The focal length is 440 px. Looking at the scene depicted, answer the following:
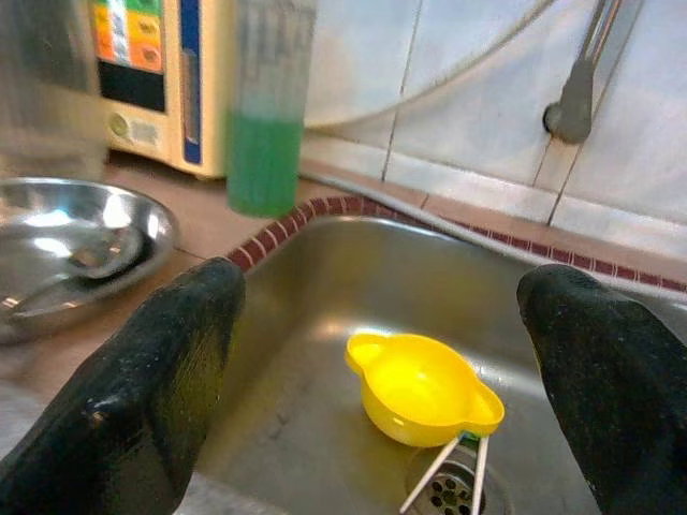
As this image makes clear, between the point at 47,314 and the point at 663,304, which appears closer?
the point at 47,314

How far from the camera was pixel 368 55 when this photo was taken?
1.478 feet

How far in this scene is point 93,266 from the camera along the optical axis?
243 mm

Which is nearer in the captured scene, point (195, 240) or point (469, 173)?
point (195, 240)

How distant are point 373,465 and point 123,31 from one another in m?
0.397

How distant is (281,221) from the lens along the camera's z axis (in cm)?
36.1

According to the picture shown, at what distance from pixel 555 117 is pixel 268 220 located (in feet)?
0.931

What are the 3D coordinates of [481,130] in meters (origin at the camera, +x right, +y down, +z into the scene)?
(0.144, -0.126, 0.445)

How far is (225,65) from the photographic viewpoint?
32.1 centimetres

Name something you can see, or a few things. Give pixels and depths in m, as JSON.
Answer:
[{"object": "small yellow two-handled bowl", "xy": [422, 392], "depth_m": 0.377}]

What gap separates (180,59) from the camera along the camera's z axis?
0.326 m

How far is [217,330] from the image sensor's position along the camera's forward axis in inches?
3.15

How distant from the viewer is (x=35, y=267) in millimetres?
249

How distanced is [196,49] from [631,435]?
0.347m

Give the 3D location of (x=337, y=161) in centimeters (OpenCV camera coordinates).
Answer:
(-0.6, -10.5, 50.5)

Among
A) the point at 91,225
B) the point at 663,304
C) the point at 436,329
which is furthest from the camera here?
the point at 436,329

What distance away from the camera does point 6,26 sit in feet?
0.946

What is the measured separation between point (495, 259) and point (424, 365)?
11.9 centimetres
